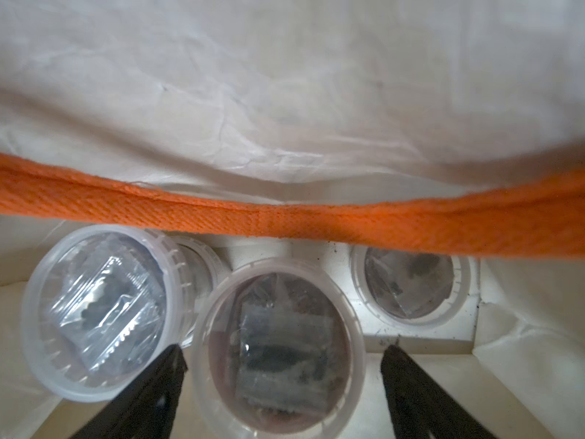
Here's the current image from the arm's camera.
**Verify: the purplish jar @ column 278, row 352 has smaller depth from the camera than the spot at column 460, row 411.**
no

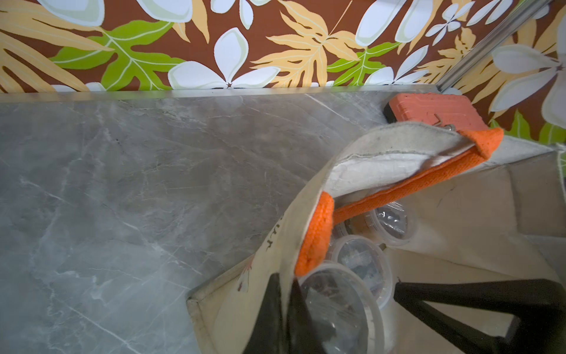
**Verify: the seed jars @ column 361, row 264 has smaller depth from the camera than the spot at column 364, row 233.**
yes

